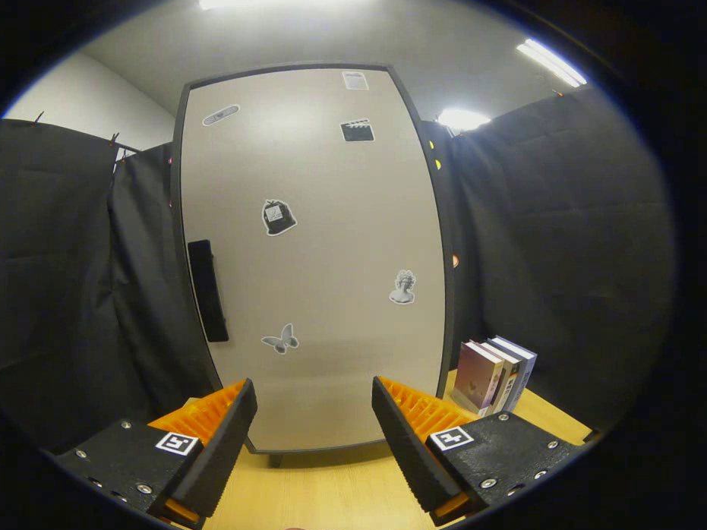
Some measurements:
For this image, determine the depth of the dark vertical handle at (208, 290).
288 millimetres
how far is the spot at pixel (160, 257) from the dark vertical handle at (208, 290) in real life
912 millimetres
the depth at the spot at pixel (160, 257)?
889 millimetres
What depth does the camera see the spot at pixel (146, 229) at?
883 millimetres
What depth would a depth sensor at the camera report for the spot at pixel (269, 418)?
328 millimetres
Which is closest to the camera between the spot at pixel (115, 287) and the spot at pixel (384, 96)?
the spot at pixel (384, 96)
